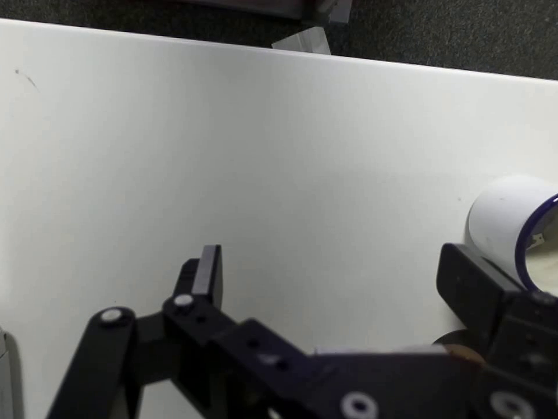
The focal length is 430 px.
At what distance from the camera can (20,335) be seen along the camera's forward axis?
36.2cm

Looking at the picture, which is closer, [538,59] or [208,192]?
[208,192]

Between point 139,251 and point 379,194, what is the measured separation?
0.214 metres

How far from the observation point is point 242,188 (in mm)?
357

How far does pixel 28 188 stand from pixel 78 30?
0.134m

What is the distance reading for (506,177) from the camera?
375mm

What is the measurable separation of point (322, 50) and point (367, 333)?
101.6 cm

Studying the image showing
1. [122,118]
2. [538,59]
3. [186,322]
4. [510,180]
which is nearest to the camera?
[186,322]

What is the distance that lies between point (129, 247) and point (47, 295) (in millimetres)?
84

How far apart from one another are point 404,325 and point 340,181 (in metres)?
0.155

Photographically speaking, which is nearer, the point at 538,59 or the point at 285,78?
the point at 285,78

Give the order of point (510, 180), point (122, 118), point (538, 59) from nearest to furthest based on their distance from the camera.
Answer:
point (122, 118), point (510, 180), point (538, 59)

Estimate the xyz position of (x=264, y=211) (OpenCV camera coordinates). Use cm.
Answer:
(-1.3, 0.2, 36.4)

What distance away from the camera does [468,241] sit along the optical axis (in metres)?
0.390

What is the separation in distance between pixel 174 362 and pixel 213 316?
0.058ft

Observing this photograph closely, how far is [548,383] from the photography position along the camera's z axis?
8.3 cm

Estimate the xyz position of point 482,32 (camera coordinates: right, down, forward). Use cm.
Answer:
(61.5, -53.7, 131.8)

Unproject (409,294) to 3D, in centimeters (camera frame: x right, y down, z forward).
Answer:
(12.0, 7.8, 39.7)

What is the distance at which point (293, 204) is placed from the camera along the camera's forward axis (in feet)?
1.198

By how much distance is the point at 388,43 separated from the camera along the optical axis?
4.269 ft

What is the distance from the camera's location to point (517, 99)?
14.13 inches

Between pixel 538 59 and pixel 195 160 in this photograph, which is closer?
pixel 195 160

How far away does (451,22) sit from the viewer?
1.301 meters
